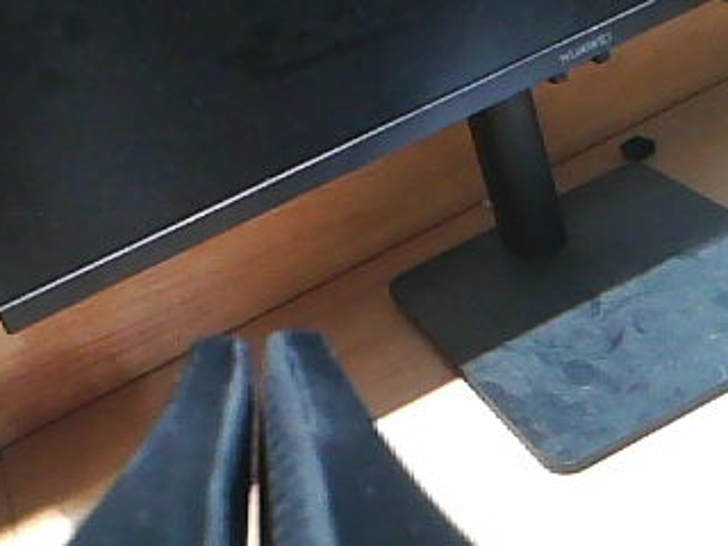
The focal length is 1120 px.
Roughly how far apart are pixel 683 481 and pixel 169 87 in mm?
265

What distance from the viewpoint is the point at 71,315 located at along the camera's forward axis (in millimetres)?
624

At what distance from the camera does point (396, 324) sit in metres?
0.634

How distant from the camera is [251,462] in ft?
0.315

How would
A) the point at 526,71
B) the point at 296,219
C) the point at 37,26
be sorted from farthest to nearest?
the point at 296,219 > the point at 526,71 > the point at 37,26

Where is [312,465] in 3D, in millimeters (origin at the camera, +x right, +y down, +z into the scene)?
(-4, 15, 91)

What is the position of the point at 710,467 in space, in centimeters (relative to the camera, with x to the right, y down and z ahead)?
(14.1, 7.8, 49.6)

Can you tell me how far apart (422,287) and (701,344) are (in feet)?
0.519

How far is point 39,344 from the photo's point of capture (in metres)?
0.624

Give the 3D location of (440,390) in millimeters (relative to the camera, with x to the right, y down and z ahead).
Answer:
(37, 58, 583)

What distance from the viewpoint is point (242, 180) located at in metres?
0.446

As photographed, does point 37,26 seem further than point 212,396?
Yes

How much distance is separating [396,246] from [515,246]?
0.268 ft

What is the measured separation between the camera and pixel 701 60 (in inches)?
28.93

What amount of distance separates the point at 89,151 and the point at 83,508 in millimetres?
238

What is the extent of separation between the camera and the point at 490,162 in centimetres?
61.4

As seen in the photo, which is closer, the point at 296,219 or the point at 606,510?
the point at 606,510

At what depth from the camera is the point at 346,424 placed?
98 mm

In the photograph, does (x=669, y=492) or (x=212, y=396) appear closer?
(x=212, y=396)

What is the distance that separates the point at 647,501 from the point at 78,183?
0.871 ft

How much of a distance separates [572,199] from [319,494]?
60.1 cm

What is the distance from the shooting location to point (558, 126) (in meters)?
0.710

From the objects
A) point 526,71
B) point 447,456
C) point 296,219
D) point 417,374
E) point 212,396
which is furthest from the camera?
point 296,219
